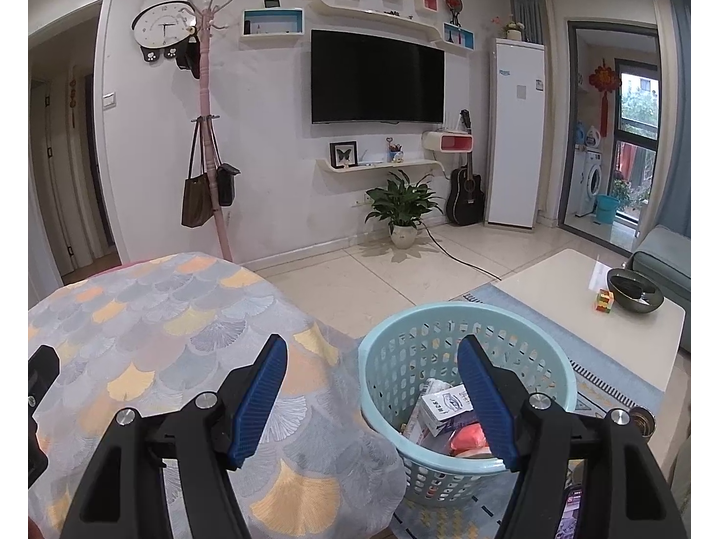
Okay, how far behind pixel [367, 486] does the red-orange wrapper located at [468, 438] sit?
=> 15.8 centimeters
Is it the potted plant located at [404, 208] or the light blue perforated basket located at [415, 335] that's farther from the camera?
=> the potted plant
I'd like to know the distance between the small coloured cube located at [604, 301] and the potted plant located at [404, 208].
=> 141.4 centimeters
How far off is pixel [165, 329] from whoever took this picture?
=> 25.9 centimeters
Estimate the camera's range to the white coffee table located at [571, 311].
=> 76.8 centimeters
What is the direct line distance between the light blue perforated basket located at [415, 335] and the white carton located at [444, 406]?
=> 11.3 centimeters
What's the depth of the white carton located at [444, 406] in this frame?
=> 36.6 centimeters
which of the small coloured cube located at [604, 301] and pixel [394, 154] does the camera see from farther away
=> pixel [394, 154]
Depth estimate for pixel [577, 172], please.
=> 254.0 centimeters
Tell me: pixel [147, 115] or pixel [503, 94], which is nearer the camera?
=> pixel [147, 115]
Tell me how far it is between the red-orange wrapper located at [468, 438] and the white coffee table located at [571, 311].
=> 68.3 centimeters
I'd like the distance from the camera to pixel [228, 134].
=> 150.2 centimeters
